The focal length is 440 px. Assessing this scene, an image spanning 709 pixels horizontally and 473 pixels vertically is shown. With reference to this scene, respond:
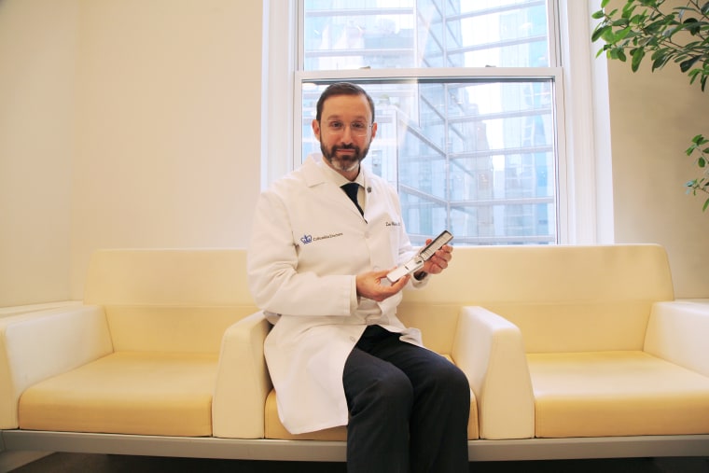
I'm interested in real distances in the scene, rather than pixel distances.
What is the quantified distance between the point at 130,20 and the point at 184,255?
59.4 inches

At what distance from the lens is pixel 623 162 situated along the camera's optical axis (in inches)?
95.3

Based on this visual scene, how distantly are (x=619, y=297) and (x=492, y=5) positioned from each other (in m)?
2.01

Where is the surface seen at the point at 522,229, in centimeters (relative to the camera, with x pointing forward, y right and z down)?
(276, 105, -5)

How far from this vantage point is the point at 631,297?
1952 mm

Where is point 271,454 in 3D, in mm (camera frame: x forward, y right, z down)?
(1399, -265, 694)

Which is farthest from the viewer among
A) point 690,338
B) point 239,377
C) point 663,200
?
point 663,200

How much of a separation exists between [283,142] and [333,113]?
1.17 meters

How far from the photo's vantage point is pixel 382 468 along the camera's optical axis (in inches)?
45.9

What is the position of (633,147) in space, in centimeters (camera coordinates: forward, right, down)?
(242, 154, -49)

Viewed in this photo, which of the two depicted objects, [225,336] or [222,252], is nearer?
[225,336]

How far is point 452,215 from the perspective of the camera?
2.76 metres

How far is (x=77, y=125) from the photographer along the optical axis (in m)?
2.51

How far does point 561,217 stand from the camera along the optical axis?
8.98ft

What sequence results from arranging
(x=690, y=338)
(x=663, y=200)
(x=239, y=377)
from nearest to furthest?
(x=239, y=377), (x=690, y=338), (x=663, y=200)

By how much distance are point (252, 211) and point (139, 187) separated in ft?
2.14

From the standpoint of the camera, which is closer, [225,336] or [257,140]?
[225,336]

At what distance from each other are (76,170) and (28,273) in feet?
2.09

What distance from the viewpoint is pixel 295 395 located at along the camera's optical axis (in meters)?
1.36

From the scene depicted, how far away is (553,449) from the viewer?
1.39 metres

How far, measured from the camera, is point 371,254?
62.4 inches

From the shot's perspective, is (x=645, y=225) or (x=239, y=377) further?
(x=645, y=225)

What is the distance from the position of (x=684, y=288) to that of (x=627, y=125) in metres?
0.94
